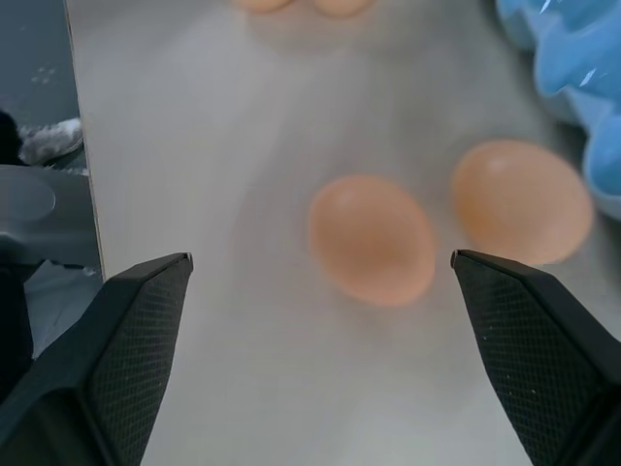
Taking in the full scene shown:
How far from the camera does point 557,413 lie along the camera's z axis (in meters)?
0.063

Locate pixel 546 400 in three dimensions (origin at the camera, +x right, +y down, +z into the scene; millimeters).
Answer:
(42, 29, 65)

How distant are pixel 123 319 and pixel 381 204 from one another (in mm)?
105

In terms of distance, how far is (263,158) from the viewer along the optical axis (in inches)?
6.98

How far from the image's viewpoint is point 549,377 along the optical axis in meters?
0.065

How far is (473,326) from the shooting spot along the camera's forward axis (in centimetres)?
9.2

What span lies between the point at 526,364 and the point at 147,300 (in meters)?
0.073

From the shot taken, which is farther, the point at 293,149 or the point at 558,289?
the point at 293,149

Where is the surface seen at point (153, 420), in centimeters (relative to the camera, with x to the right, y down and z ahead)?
(-3.0, 3.7, 7.5)

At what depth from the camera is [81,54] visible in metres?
0.224

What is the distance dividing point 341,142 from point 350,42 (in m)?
0.068

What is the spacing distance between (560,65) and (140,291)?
18.6 cm

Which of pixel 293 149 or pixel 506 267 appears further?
pixel 293 149

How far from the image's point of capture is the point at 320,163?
6.75 inches

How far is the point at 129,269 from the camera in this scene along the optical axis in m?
0.082

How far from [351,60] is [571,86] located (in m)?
0.100

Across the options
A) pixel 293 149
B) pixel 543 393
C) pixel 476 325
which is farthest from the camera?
pixel 293 149

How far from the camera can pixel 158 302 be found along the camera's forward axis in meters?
0.079

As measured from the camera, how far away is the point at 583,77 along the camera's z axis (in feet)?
0.525

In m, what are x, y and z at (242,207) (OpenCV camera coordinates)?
(-0.027, -0.011, 0.166)

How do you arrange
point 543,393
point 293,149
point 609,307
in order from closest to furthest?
point 543,393 → point 609,307 → point 293,149

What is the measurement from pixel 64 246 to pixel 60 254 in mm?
13

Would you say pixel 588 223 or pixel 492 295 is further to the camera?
pixel 588 223
